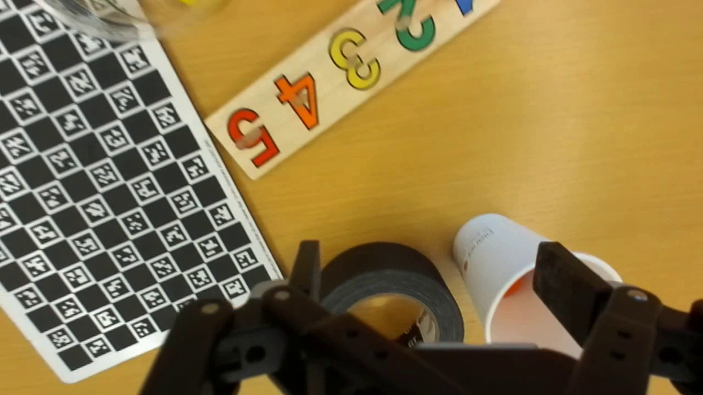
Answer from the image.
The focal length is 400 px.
Which object lies further away from the lens, the point at <578, 147> or the cup at <486, 258>?
[A] the point at <578, 147>
[B] the cup at <486, 258>
A
checking depth order, the point at <480, 161> or the point at <187, 22> nearer the camera?
[A] the point at <480, 161>
[B] the point at <187, 22>
B
what is distance of the point at <61, 177> to the camera
[A] 171 millimeters
[B] 102 millimeters
[C] 286 millimeters
[D] 61 millimeters
C
Give me the depth of the point at <303, 130>.
[A] 289 millimeters
[B] 582 millimeters
A
Where along the depth axis is the point at <463, 118>, counting from the camera?
[A] 65 millimeters
[B] 30 millimeters
[C] 142 millimeters
[D] 306 millimeters
D
What's the distance from my viewpoint to the point at <251, 112>?
[A] 552 millimeters
[B] 283 millimeters
B
